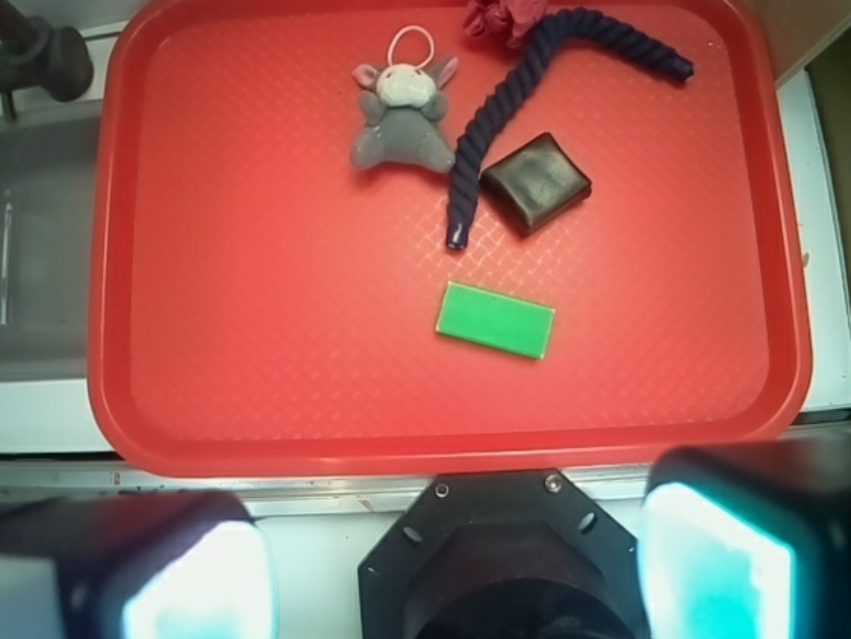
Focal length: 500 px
Operator: Could you tell me whether the black block @ column 533, row 182 would fit into a gap 6 centimeters wide? True or false?
Robot: true
Operator: What depth does the camera see the green block @ column 495, row 320 at? No need to be exact. Tell me briefly.
Robot: About 28 centimeters from the camera.
Operator: The green block @ column 495, row 320 length? No need to be exact. Tell me briefly.
Robot: around 6 centimeters
Operator: How broad is the green block @ column 495, row 320? No need to be exact. Tell me briefly.
Robot: I'd say 3 centimeters.
Operator: Depth reading at the grey plush mouse @ column 402, row 117? No need to be exact. Tell me briefly.
Robot: Approximately 27 centimeters.
Operator: What's the distance between the big red tray @ column 305, row 388 and the grey plush mouse @ column 402, row 117? No need to be exact. Tell me briefly.
Robot: Around 16 centimeters, point to point.
